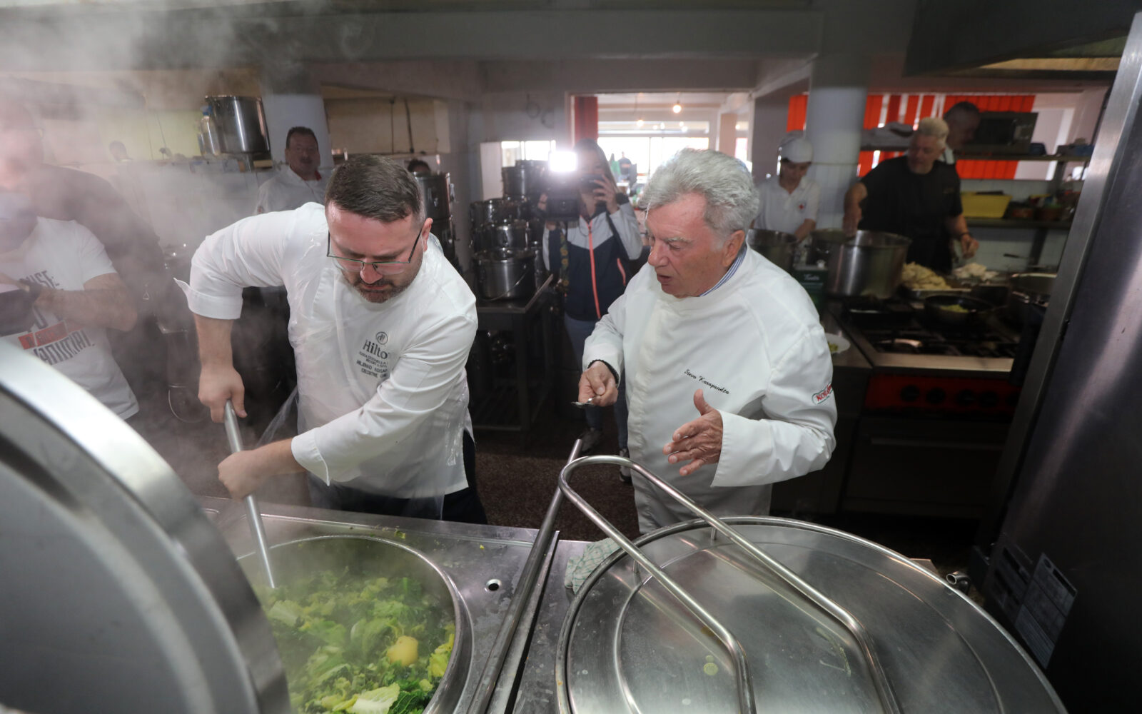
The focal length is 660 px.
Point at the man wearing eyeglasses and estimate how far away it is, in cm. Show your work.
Pixel: (351, 348)
Edges: (310, 203), (409, 515)
Apparent size = √((409 − 310)² + (515 − 203)²) = 327 px
Actual size ≈ 57.1 cm
Distance = focal length × actual size ÷ apparent size = 660 × 57.1 ÷ 327 = 115.2 cm
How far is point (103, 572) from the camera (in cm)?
38.2
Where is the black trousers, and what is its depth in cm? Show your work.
Pixel: (405, 508)
Edges: (312, 500), (479, 496)
Apparent size = √((479 − 312)² + (500 − 496)²) = 167 px
Actual size ≈ 33.7 cm
Distance = focal length × actual size ÷ apparent size = 660 × 33.7 ÷ 167 = 133.2 cm
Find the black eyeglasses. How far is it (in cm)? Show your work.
Pixel: (375, 264)
Edges: (325, 254), (410, 263)
Apparent size = √((410 − 325)² + (263 − 254)²) = 85 px
Actual size ≈ 13.2 cm
Distance = focal length × actual size ÷ apparent size = 660 × 13.2 ÷ 85 = 102.5 cm
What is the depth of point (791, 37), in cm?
258.2
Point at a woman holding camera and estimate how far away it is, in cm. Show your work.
Pixel: (593, 265)
Edges: (591, 140), (625, 478)
Apparent size = √((625 − 591)² + (478 − 140)²) = 340 px
Actual size ≈ 116.7 cm
Distance = focal length × actual size ÷ apparent size = 660 × 116.7 ÷ 340 = 226.5 cm
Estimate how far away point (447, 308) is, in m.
1.12
